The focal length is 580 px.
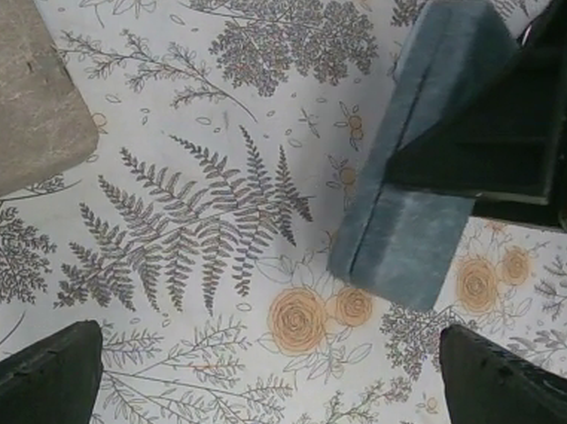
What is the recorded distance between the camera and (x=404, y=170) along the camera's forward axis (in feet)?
0.940

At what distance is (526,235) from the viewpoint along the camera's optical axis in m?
0.443

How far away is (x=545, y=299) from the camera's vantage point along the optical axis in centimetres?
44.4

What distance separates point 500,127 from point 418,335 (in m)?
0.170

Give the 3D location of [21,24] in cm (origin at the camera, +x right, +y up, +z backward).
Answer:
(-11.8, 8.5, -26.6)

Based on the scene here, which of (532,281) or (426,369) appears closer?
(426,369)

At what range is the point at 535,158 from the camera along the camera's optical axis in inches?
9.92

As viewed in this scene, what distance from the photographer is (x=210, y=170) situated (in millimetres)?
335

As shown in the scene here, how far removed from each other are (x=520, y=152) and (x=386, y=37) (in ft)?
0.589

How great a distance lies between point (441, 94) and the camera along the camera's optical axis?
29.5cm

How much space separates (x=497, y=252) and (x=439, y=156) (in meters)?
0.180

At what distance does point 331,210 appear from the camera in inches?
14.46

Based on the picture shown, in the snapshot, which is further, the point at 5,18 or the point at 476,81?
the point at 476,81

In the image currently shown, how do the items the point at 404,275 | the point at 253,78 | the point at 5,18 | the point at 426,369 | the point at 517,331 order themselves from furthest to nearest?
the point at 517,331 → the point at 426,369 → the point at 253,78 → the point at 404,275 → the point at 5,18

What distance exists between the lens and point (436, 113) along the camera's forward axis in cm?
29.3

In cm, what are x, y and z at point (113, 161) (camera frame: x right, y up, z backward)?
(-9.0, 2.7, -31.0)

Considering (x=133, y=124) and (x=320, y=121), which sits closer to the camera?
(x=133, y=124)

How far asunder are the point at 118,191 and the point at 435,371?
0.238 metres

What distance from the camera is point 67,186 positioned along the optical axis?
0.298m

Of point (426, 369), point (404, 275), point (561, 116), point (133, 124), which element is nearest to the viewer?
point (561, 116)

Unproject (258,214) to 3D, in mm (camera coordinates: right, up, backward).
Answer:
(-15, -2, -344)

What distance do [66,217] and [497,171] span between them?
21.0cm

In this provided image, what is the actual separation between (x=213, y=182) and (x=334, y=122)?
93mm
